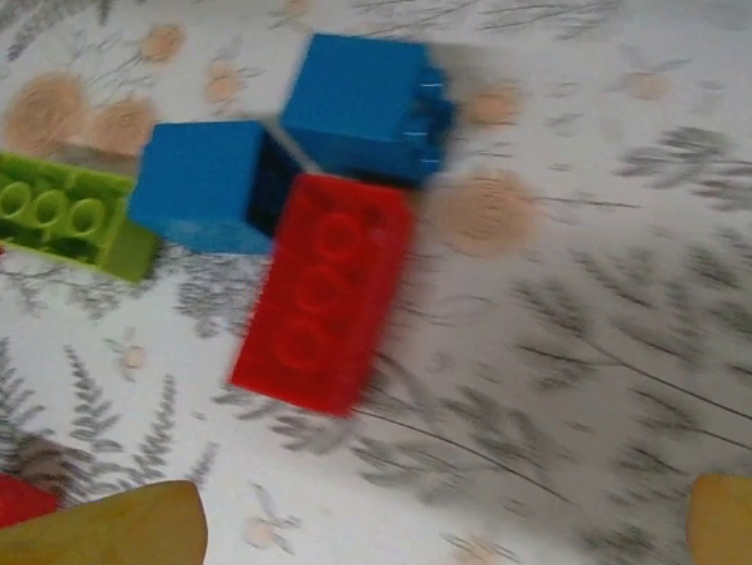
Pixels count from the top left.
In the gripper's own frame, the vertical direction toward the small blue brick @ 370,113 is up.
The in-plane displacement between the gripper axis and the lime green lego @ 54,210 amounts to 13.2 centimeters to the left and 1.3 centimeters up.
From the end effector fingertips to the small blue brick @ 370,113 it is 11.0 centimeters.
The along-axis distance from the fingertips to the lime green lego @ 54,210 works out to 12.1 centimeters.
